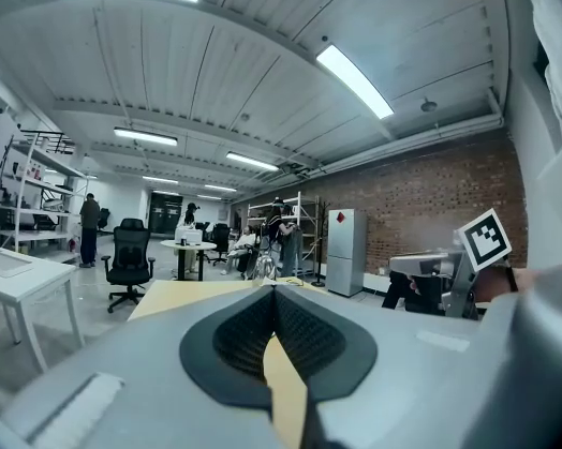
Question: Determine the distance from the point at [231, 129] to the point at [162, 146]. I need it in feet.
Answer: 6.4 ft

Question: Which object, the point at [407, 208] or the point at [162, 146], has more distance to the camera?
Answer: the point at [162, 146]

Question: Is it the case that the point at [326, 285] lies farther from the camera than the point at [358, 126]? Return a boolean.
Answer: true

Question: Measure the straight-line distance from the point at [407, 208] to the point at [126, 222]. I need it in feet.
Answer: 13.9 ft

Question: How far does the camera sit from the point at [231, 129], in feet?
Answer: 8.3 ft

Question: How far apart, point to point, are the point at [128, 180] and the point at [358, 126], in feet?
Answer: 21.1 ft

